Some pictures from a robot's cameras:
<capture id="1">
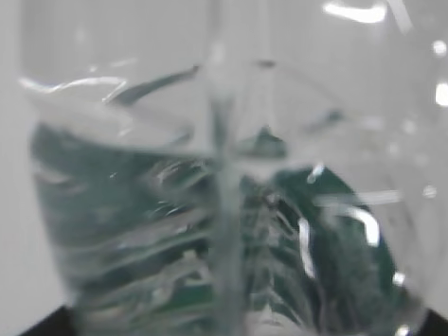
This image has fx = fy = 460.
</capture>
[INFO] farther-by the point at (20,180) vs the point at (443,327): 26 cm
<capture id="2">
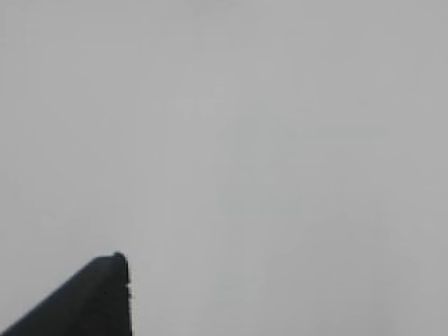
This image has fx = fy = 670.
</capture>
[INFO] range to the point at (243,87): 44 cm
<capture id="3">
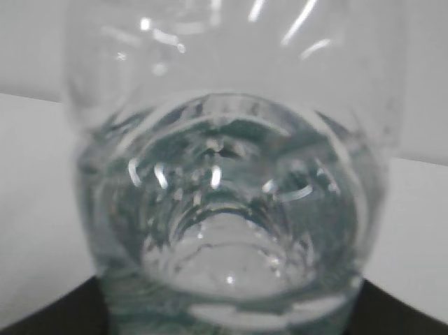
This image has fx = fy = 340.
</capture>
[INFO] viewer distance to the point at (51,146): 48 cm
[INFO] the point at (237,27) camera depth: 35 cm
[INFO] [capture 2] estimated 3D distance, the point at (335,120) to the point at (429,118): 6 cm
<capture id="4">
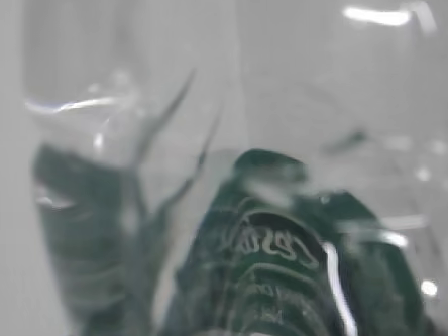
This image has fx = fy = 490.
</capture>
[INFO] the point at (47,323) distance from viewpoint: 35 cm
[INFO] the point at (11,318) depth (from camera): 31 cm
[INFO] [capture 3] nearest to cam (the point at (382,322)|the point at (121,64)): The point at (382,322)
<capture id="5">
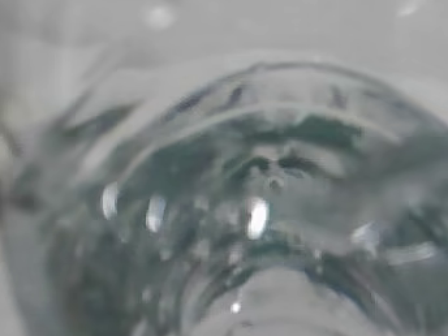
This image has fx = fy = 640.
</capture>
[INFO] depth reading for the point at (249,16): 37 cm
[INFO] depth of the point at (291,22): 37 cm
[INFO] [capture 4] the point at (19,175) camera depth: 32 cm
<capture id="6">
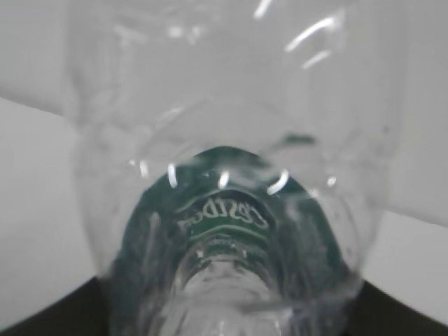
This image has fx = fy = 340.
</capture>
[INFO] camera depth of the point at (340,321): 6 cm
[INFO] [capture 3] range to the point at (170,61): 38 cm
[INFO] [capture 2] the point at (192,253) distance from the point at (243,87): 12 cm
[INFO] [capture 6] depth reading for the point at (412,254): 39 cm
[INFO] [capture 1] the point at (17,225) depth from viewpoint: 33 cm
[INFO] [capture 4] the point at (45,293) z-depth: 35 cm
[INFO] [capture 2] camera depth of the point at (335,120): 42 cm
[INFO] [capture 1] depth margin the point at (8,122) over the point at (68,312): 23 cm
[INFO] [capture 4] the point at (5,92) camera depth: 31 cm
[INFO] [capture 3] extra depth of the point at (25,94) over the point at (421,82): 20 cm
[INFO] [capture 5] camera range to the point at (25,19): 41 cm
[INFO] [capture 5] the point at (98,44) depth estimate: 39 cm
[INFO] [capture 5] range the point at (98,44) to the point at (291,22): 11 cm
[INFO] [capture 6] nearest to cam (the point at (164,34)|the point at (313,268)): The point at (313,268)
